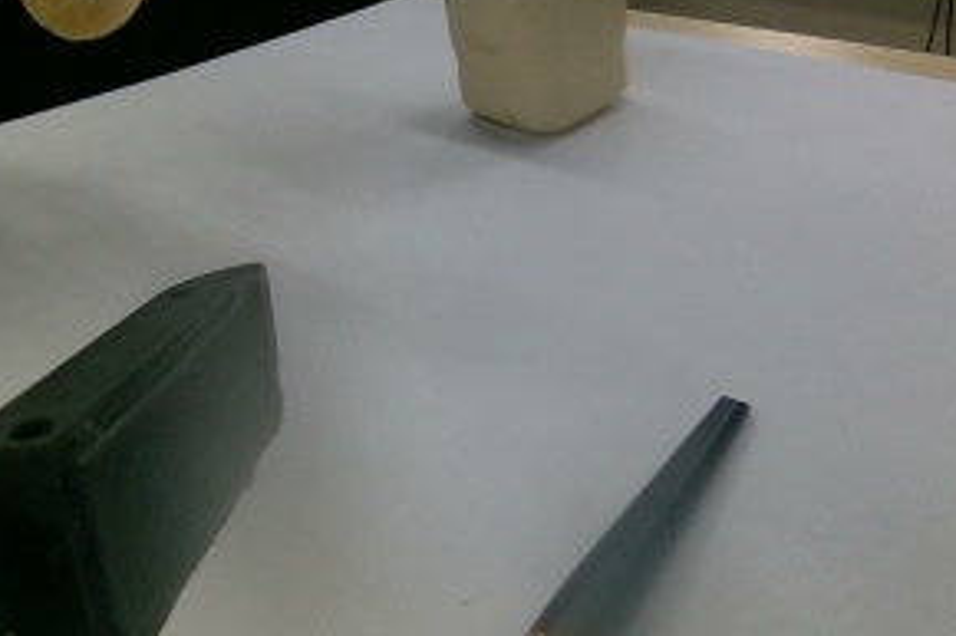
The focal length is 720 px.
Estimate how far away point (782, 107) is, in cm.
40.5
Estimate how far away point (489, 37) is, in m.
0.379
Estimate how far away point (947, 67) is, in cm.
48.6
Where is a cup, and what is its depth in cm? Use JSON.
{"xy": [535, 11], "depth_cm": 35.5}
